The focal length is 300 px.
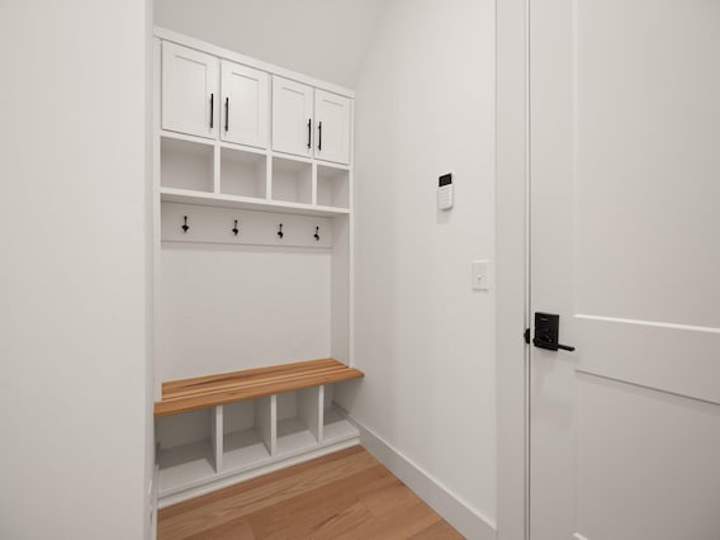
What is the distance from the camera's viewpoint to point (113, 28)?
948 mm

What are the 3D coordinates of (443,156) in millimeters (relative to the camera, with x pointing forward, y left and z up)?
(1466, -390, 543)

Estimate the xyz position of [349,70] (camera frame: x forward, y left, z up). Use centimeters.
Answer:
(203, 8, 134)

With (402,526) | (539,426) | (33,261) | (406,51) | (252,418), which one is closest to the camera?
(33,261)

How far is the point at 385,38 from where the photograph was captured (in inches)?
71.5

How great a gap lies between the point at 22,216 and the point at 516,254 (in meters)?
1.64

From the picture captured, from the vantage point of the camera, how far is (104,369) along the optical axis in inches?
36.9

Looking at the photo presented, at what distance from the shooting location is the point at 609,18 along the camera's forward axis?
0.95m

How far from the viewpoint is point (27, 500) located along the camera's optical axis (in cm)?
85

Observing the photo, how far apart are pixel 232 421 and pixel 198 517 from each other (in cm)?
62

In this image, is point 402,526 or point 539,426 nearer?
point 539,426

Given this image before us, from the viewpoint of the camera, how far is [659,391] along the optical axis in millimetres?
888

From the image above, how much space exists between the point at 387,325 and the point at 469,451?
73 centimetres

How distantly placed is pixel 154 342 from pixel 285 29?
191 cm

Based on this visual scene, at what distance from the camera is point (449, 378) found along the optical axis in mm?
1444

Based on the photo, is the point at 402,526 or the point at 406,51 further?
the point at 406,51

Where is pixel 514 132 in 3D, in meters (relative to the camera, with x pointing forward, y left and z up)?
(1.17, -0.57, 0.52)

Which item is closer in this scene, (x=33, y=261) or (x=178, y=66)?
(x=33, y=261)

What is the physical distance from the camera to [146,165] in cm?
102

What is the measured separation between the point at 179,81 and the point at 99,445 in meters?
1.68

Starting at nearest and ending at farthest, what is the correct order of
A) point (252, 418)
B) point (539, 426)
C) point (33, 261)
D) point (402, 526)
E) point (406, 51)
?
point (33, 261) < point (539, 426) < point (402, 526) < point (406, 51) < point (252, 418)

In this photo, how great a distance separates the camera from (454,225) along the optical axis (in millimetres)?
1425

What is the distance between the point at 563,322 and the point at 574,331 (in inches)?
1.6
